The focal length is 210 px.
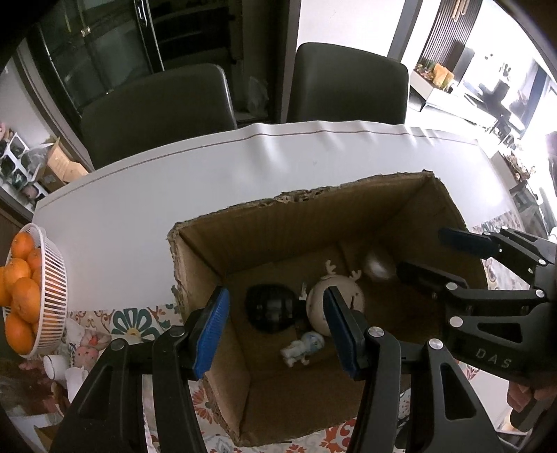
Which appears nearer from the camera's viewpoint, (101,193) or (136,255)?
(136,255)

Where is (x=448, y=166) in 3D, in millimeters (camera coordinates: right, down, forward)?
(420, -171, 376)

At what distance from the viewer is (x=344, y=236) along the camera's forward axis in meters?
0.248

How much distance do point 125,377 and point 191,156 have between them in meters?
0.363

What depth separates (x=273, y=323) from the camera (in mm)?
210

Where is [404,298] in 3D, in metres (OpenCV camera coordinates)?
(0.172, 0.082, 0.241)

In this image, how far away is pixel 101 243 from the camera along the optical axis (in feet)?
0.893

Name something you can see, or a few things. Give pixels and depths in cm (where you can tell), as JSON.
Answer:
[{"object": "white ball", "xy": [377, 268], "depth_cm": 23.9}, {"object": "small white-and-blue figurine", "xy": [303, 350], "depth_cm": 20.6}, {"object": "open cardboard box", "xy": [208, 289]}]

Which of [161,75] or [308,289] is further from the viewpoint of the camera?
[161,75]

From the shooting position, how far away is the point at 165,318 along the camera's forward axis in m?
0.240

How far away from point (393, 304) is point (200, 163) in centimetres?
36.7

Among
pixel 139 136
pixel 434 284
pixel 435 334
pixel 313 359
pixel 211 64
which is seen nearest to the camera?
pixel 434 284

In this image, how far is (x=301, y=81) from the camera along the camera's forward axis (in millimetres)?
453

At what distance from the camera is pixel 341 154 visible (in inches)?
13.97

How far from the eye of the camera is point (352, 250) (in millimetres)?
266

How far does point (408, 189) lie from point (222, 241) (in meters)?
0.174

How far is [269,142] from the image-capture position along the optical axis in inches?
13.91

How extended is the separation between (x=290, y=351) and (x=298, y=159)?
28.9 centimetres
